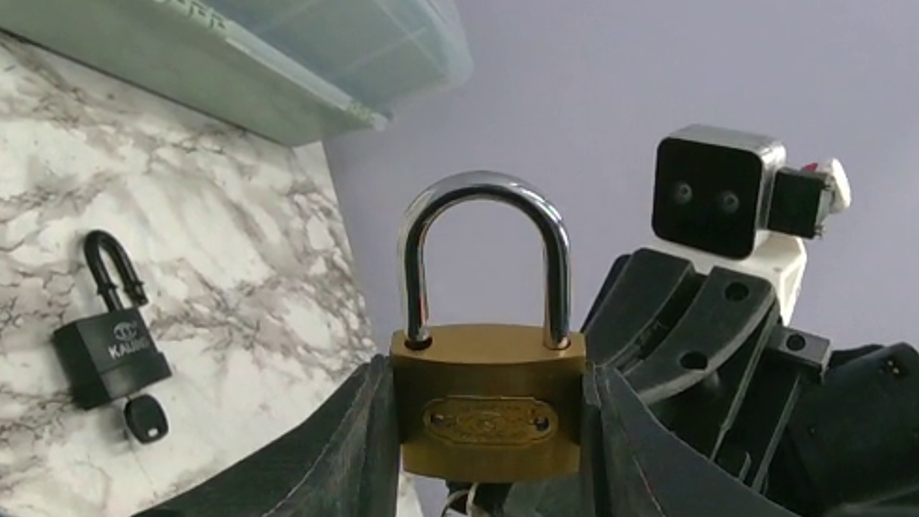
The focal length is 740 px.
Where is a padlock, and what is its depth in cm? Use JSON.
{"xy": [523, 399], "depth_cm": 11.9}
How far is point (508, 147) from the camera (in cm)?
84.7
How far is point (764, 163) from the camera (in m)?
0.251
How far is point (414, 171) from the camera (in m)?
0.869
